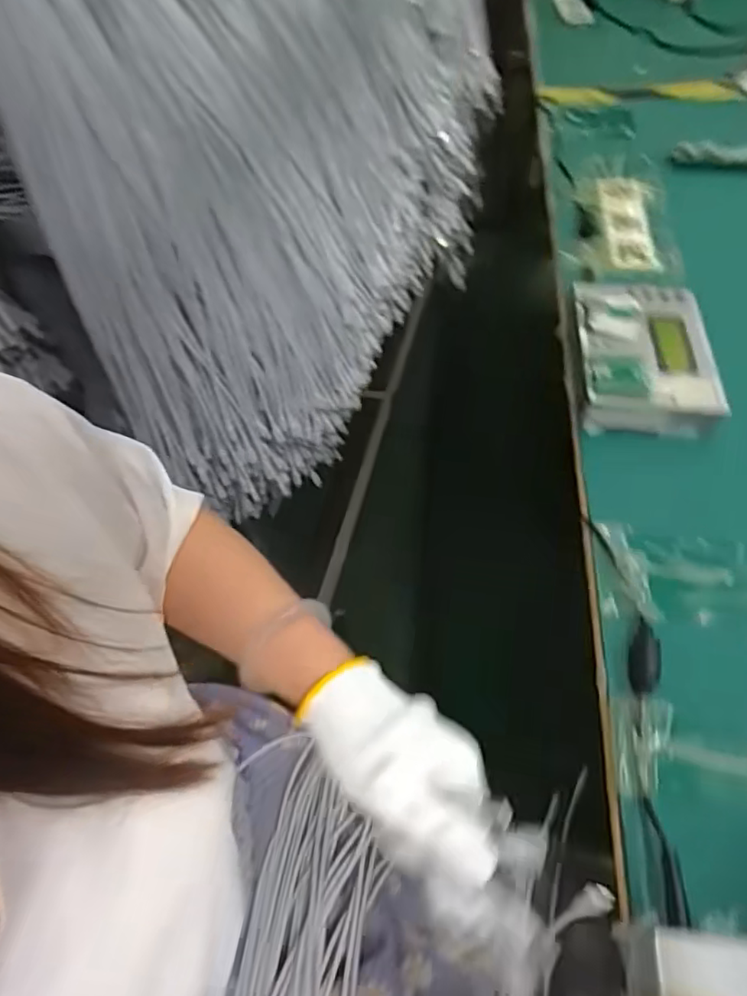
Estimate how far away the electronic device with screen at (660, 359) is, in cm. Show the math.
Opposite edges: (577, 361), (716, 362)
Actual size ~ 11.0 cm
Apparent size = sqrt((716 - 577)**2 + (362 - 361)**2) = 139 px
Focal length ~ 600 px
Depth = focal length * actual size / apparent size = 600 * 11.0 / 139 = 47.5 cm
